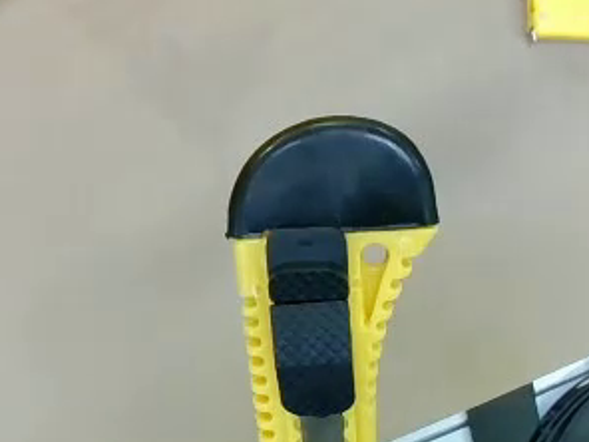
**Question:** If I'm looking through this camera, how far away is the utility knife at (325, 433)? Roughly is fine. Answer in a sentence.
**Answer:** It's 125 millimetres away.

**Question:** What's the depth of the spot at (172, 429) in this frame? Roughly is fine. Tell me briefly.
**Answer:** Around 459 millimetres.

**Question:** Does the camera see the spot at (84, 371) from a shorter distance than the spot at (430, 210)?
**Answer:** No.

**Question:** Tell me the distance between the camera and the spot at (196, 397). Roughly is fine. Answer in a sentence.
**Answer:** It's roughly 456 millimetres from the lens.

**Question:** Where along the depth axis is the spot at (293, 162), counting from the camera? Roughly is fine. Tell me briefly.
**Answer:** Somewhere near 116 millimetres.

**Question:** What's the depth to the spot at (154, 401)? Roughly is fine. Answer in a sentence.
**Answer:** It's roughly 459 millimetres from the lens.

